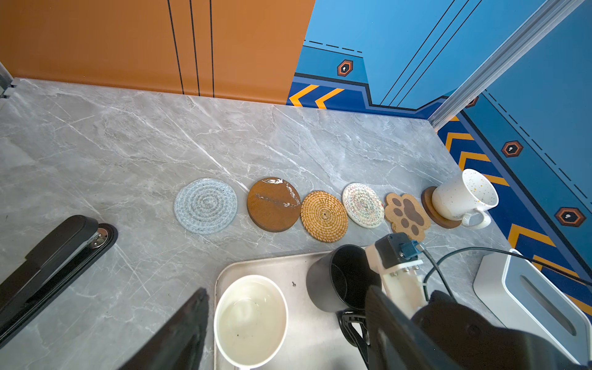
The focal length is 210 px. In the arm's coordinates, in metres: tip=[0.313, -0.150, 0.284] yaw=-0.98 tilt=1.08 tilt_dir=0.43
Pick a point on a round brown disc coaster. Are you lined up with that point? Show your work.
Round brown disc coaster: at (274, 204)
Where the gripper would land if it went straight down: (236, 323)
Error right in the picture ≈ 0.050 m
Error up in the picture ≈ 0.184 m
Picture right, in the arm's axes = (cos(yaw), sin(yaw)) = (cos(-0.98), sin(-0.98)) = (0.557, -0.830)
Picture up, in the arm's axes = (-sin(yaw), cos(yaw)) = (0.830, 0.557)
Move = error right · picture right + error up · picture up = 0.050 · (0.557, -0.830) + 0.184 · (0.830, 0.557) = (0.181, 0.061) m
New position = tip + move = (0.313, -0.150) + (0.181, 0.061) = (0.494, -0.089) m
Distance to move = √(0.181² + 0.061²) = 0.191 m
Lined up (within 0.02 m)? 0.191 ≥ 0.02, so no
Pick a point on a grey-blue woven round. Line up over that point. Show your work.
Grey-blue woven round: at (206, 203)
Where the gripper would land if it went straight down: (236, 323)
Error right in the picture ≈ -0.075 m
Error up in the picture ≈ 0.173 m
Picture right, in the arm's axes = (cos(yaw), sin(yaw)) = (cos(-0.98), sin(-0.98)) = (0.557, -0.830)
Picture up, in the arm's axes = (-sin(yaw), cos(yaw)) = (0.830, 0.557)
Move = error right · picture right + error up · picture up = -0.075 · (0.557, -0.830) + 0.173 · (0.830, 0.557) = (0.102, 0.159) m
New position = tip + move = (0.313, -0.150) + (0.102, 0.159) = (0.415, 0.009) m
Distance to move = √(0.102² + 0.159²) = 0.189 m
Already lined up (within 0.02 m)? 0.189 ≥ 0.02, so no
